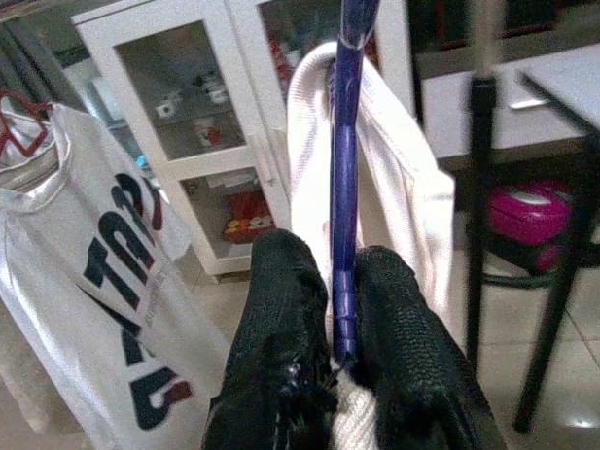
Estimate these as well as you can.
measured depth of the spot at pixel (x=544, y=17) (metres) ... 0.823
distance the spot at pixel (x=164, y=257) to the spot at pixel (x=77, y=216) (metres) ... 0.180
the spot at pixel (x=400, y=182) depth from viewpoint (metres) ... 0.127
the spot at pixel (x=294, y=197)/the spot at pixel (x=115, y=308) farther from lens ... spot at pixel (x=115, y=308)
d(the spot at pixel (x=294, y=197), the spot at pixel (x=544, y=17)) (metres) ... 0.985
the spot at pixel (x=95, y=265) depth from viewpoint (metres) ... 0.450
straight-line distance the spot at pixel (x=115, y=308) to the spot at pixel (x=95, y=265) (metres) ... 0.055
